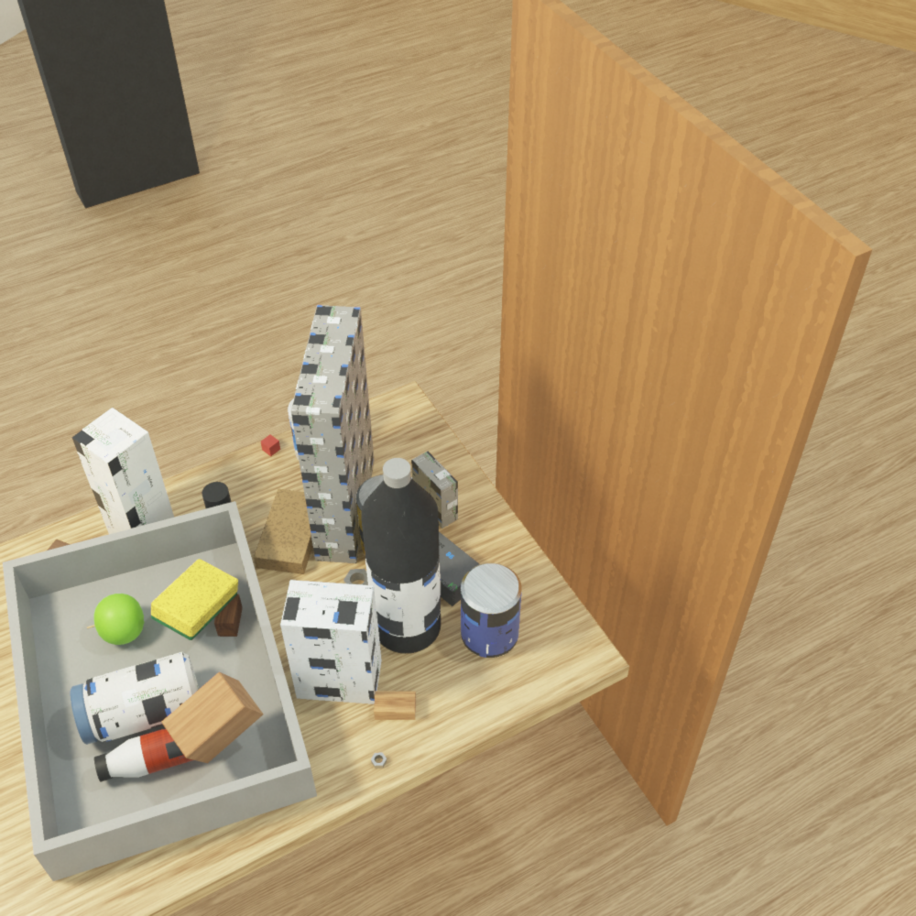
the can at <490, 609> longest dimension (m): 0.12
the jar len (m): 0.14
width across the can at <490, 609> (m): 0.07
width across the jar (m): 0.07
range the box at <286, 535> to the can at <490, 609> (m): 0.33
